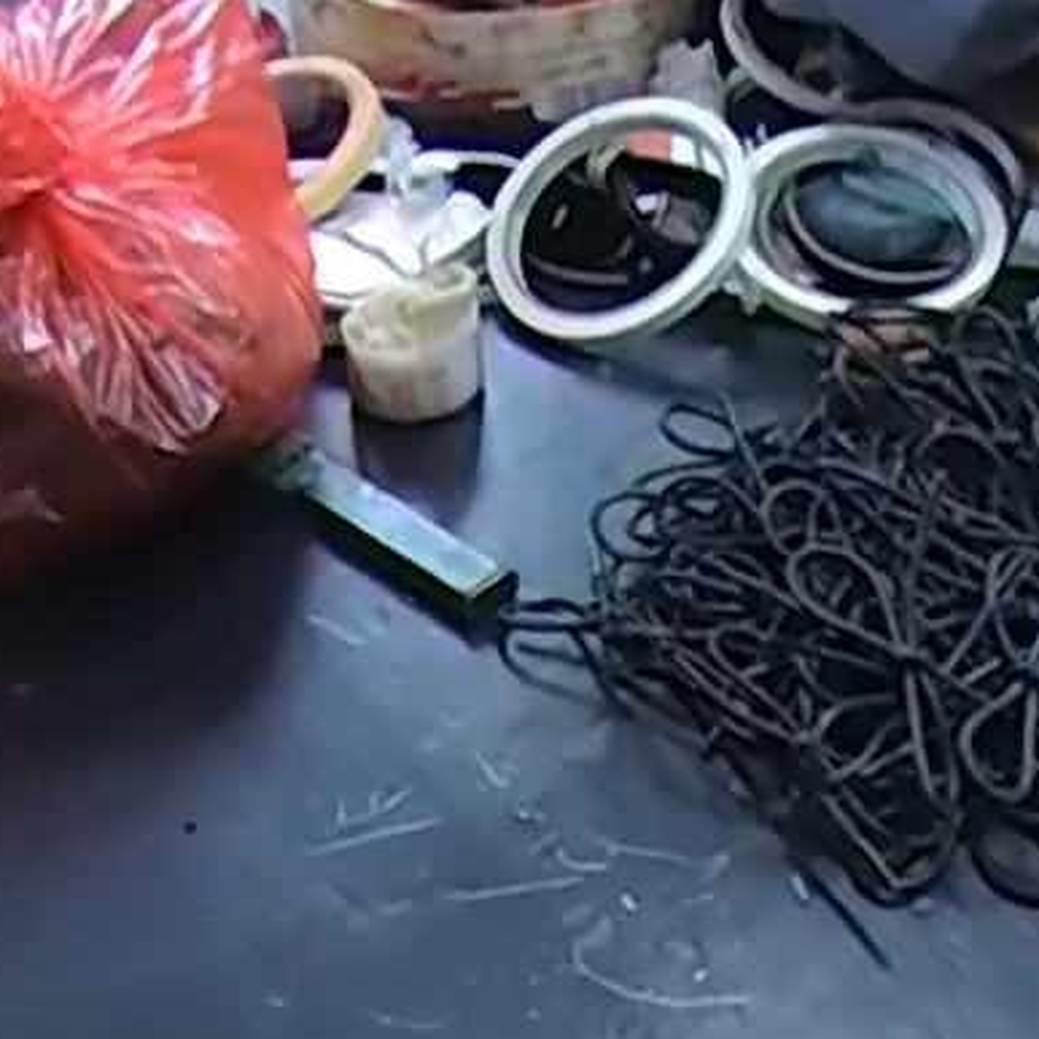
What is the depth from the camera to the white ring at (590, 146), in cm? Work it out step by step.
Edge pixels: (487, 226), (751, 225)
Actual size parallel to the image plane ≈ 8.8 cm
Apparent size = √((751 - 487)² + (226 - 225)²) = 264 px
Focal length ≈ 1730 px
Distance from the camera = focal length · actual size / apparent size = 1730 · 8.8 / 264 = 57.7 cm
